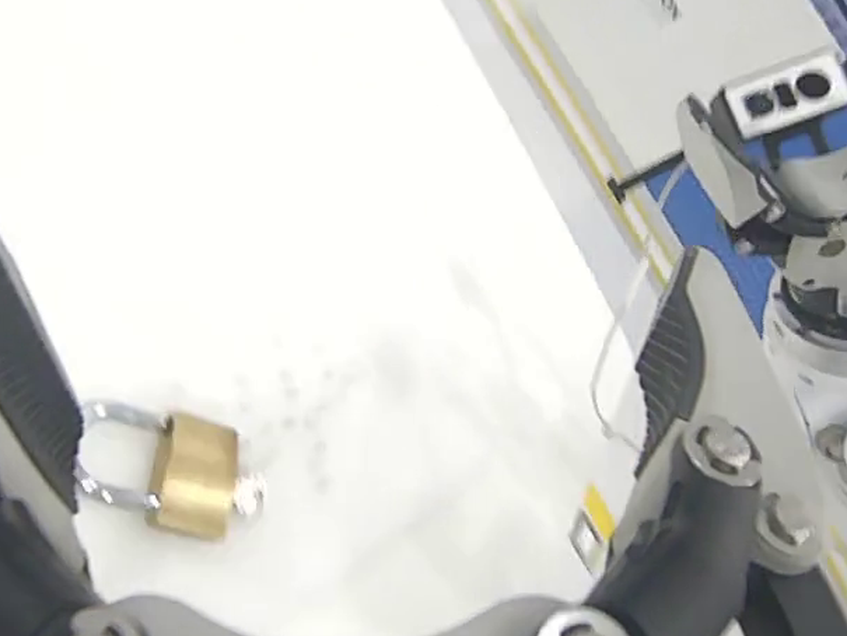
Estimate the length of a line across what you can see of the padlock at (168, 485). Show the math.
Actual size ≈ 4.4 cm
Opposite edges: (162, 528), (179, 412)
Apparent size = √((179 − 162)² + (528 − 412)²) = 117 px
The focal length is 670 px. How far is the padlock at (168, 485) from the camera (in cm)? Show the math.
Distance from the camera = focal length × actual size / apparent size = 670 × 4.4 / 117 = 25.2 cm
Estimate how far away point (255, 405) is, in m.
0.32
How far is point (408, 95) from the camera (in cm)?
58.1
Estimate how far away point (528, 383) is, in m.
0.53
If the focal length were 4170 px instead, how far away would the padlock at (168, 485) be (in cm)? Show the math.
Distance from the camera = focal length × actual size / apparent size = 4170 × 4.4 / 117 = 156.8 cm
